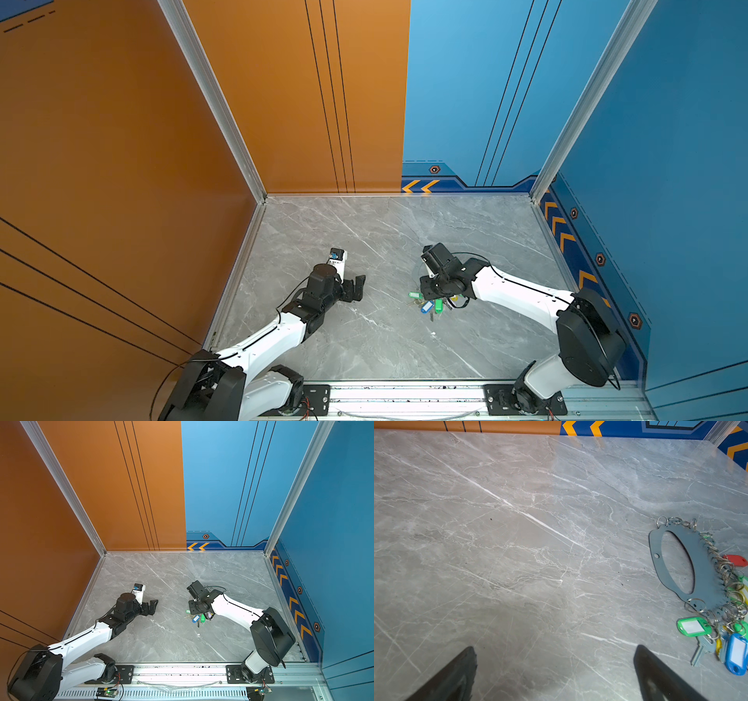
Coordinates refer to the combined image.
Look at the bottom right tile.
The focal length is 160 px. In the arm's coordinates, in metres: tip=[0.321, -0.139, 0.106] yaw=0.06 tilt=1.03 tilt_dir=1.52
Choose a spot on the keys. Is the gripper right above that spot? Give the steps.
Keys: pixel (736, 653)
Spot straight below the gripper: (539, 662)
Offset right in the image ~ 0.250 m
Offset up in the image ~ 0.007 m
Image right, in the arm's axes = (cos(yaw), sin(yaw)) = (cos(0.06), sin(0.06)) = (0.998, 0.060)
Image up, in the arm's axes = (-sin(yaw), cos(yaw)) = (-0.060, 0.998)
Move = offset right * image right + offset up * image up = 0.250 * (0.998, 0.060) + 0.007 * (-0.060, 0.998) = (0.249, 0.022) m
New position = tip + move = (0.321, -0.139) + (0.249, 0.022) = (0.570, -0.117) m
Distance to move = sqrt(0.249**2 + 0.022**2) = 0.250 m
Lined up (within 0.02 m)? 0.250 >= 0.02, so no
